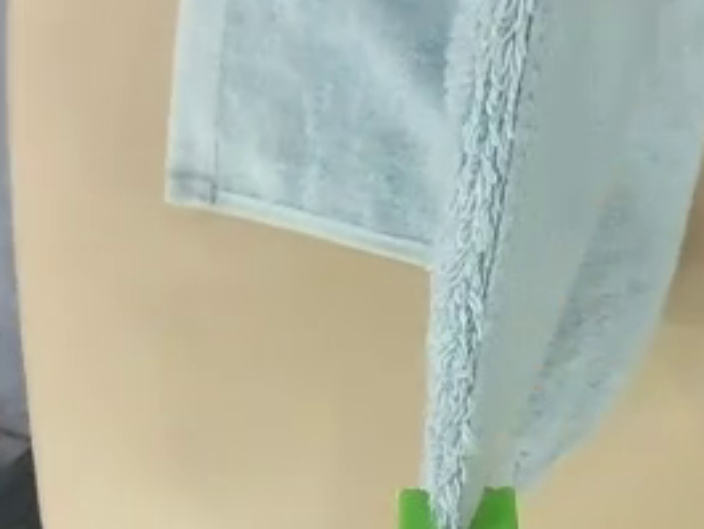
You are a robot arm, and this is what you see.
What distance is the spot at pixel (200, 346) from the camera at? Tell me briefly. 34.9 cm.
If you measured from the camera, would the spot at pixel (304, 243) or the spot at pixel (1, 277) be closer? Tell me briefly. The spot at pixel (304, 243) is closest.
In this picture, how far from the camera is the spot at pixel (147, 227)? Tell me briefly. The depth is 34.2 cm.
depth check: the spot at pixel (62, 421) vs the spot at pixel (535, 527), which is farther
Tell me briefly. The spot at pixel (62, 421).
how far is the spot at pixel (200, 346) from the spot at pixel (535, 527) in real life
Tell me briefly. That's roughly 13.6 cm.
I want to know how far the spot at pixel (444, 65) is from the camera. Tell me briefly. I'd say 27.7 cm.
